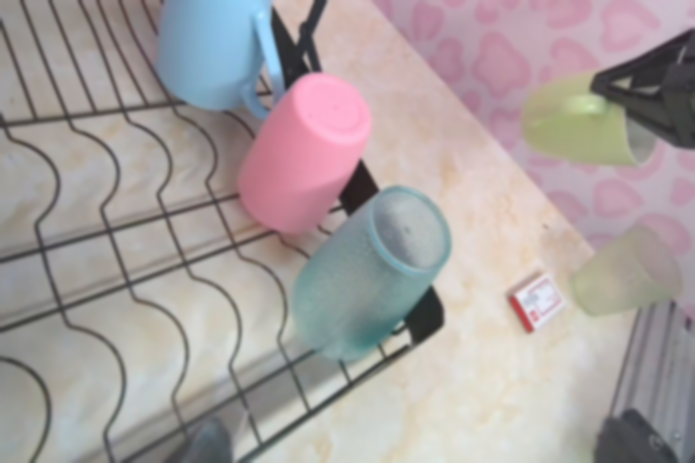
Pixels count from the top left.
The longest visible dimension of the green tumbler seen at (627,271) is 11.4 centimeters.
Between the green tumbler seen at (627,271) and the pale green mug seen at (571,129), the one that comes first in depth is the pale green mug.
